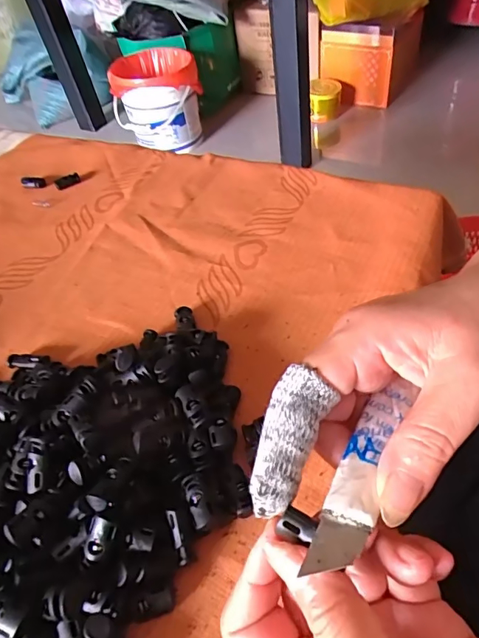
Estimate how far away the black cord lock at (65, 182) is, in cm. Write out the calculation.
Edges: (54, 186), (80, 176)
Physical size ≈ 3.0 cm
Size in the image = √((80 − 54)² + (186 − 176)²) = 28 px
Focal length ≈ 440 px
Depth = focal length × physical size ÷ size in the image = 440 × 3.0 ÷ 28 = 47.1 cm
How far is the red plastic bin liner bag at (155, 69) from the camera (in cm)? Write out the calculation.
Edges: (107, 74), (198, 71)
Physical size ≈ 28.9 cm
Size in the image = √((198 − 107)² + (74 − 71)²) = 91 px
Depth = focal length × physical size ÷ size in the image = 440 × 28.9 ÷ 91 = 139.7 cm
